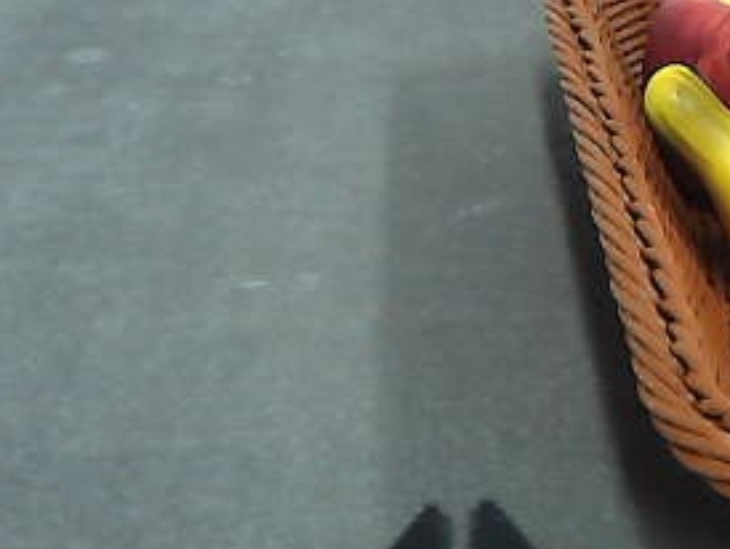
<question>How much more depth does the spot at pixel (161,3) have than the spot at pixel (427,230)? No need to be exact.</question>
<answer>19 cm behind.</answer>
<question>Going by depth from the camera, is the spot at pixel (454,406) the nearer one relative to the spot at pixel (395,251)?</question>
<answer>Yes</answer>
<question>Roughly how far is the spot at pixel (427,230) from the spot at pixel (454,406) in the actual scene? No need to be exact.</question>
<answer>Approximately 9 cm.</answer>
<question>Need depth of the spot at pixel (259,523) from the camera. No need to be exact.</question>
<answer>The depth is 29 cm.</answer>
